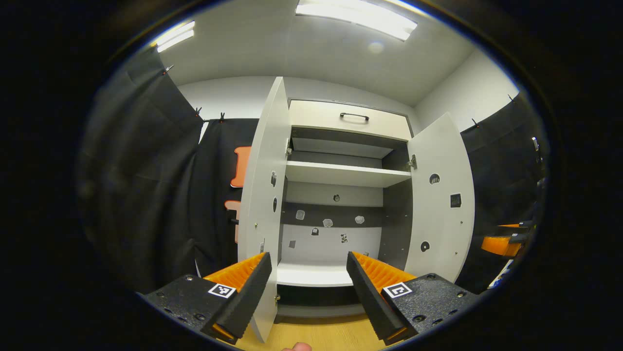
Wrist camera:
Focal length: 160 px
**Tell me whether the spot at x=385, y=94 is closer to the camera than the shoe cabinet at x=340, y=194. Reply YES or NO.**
NO

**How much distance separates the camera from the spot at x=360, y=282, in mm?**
Roughly 84 mm.

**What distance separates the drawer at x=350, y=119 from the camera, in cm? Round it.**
Roughly 52 cm.

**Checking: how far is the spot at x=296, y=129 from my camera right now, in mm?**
I'd estimate 541 mm.

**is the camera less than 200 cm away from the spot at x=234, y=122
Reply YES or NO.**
YES

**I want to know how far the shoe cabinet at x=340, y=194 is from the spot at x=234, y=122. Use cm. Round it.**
Estimated: 99 cm.

